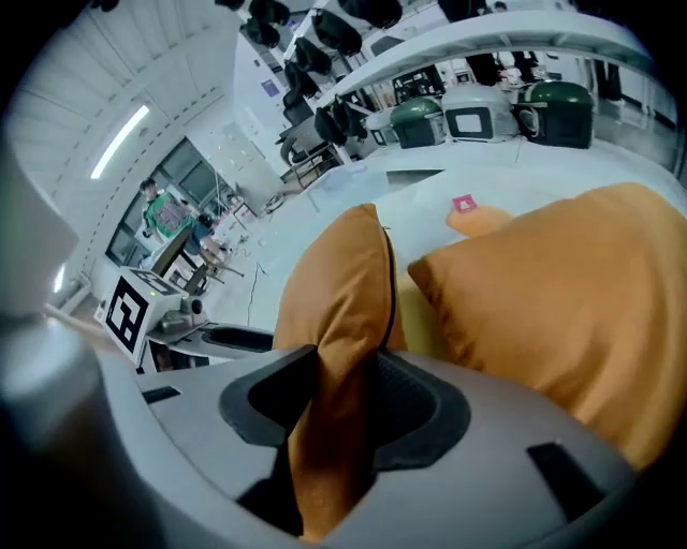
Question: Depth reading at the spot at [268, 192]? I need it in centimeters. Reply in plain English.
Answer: It's 313.7cm away.

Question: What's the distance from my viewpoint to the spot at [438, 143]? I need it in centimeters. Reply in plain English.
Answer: The spot at [438, 143] sits about 63.3cm away.

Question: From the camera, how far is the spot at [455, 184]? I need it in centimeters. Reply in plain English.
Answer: Approximately 32.9cm.

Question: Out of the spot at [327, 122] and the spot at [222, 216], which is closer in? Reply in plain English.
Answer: The spot at [327, 122] is the nearer one.

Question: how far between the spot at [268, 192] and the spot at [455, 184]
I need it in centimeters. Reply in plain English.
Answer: approx 368.5cm

